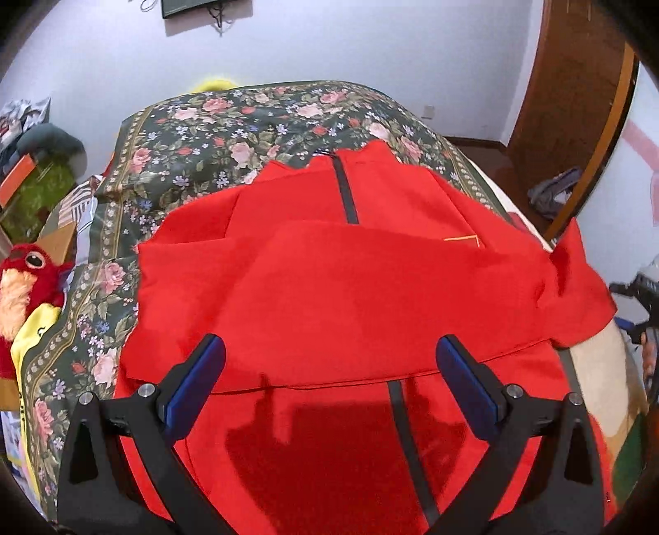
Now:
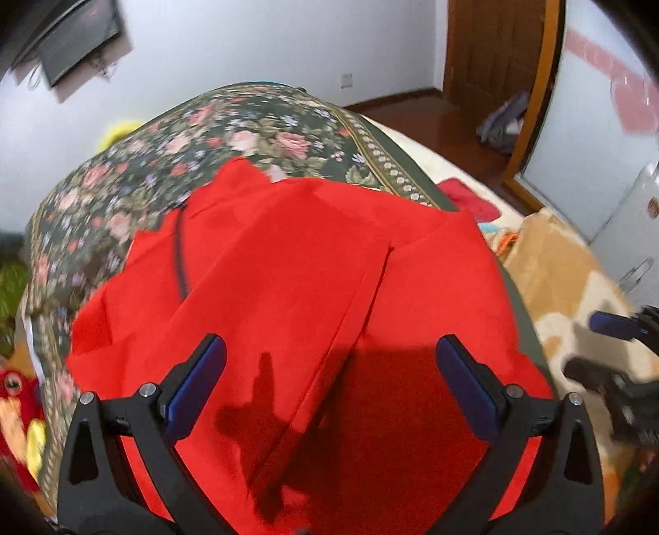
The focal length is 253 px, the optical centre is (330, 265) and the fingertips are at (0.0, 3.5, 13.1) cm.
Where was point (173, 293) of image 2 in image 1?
[336, 212]
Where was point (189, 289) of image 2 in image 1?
[354, 211]
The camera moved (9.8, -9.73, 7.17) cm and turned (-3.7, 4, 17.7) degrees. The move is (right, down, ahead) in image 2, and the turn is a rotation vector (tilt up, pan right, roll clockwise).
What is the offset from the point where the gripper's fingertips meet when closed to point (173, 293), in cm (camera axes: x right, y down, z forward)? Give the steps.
Same point in image 1: (336, 212)
Lens distortion: too large to triangulate
Estimated depth ≈ 18.1 cm
Right of the camera ≈ -13.1 cm
Down from the camera ≈ 2.3 cm
From the fingertips = (right, down, depth) − fingertips = (-13.1, 2.3, 18.1) − (0.0, 3.5, 13.1) = (-13.1, -1.2, 5.0) cm
Between the fingers? no
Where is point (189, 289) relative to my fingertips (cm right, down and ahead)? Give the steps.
Same point in image 1: (354, 211)
Lens distortion: too large to triangulate
Estimated depth ≈ 18.0 cm
Right of the camera ≈ -11.3 cm
Down from the camera ≈ 1.9 cm
From the fingertips = (right, down, depth) − fingertips = (-11.3, 1.9, 18.0) − (0.0, 3.5, 13.1) = (-11.3, -1.6, 4.9) cm
Between the fingers? no
